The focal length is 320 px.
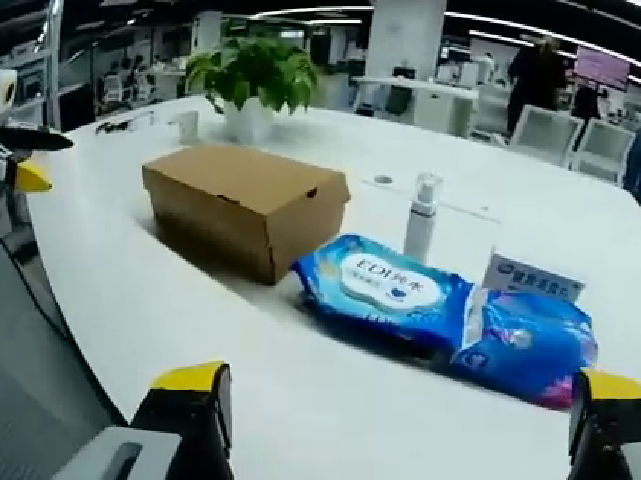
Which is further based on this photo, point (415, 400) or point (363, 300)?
point (363, 300)

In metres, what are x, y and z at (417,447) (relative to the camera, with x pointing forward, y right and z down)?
(0.203, 0.064, 0.161)

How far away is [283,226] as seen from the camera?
350 mm

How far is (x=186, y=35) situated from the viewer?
5.08 metres

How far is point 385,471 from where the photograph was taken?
0.622 feet

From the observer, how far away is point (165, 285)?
36.4 centimetres

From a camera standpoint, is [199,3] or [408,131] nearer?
[408,131]

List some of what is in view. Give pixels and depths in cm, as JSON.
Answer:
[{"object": "small white carton", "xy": [534, 279], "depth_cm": 29.5}, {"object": "white spray bottle", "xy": [423, 217], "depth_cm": 35.2}, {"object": "blue wipes pack", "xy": [382, 294], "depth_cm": 30.4}]

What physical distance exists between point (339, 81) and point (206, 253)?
203.20 inches

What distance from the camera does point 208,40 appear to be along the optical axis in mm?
5166

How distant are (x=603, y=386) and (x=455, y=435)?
0.18m

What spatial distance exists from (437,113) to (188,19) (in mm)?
5368

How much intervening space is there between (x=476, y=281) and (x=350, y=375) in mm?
214

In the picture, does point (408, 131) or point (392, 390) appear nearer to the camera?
point (392, 390)

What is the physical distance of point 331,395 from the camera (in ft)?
0.82

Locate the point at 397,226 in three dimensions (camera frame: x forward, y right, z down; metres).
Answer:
(0.489, 0.119, -0.021)

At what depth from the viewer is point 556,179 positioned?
741mm

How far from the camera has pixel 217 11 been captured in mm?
4957
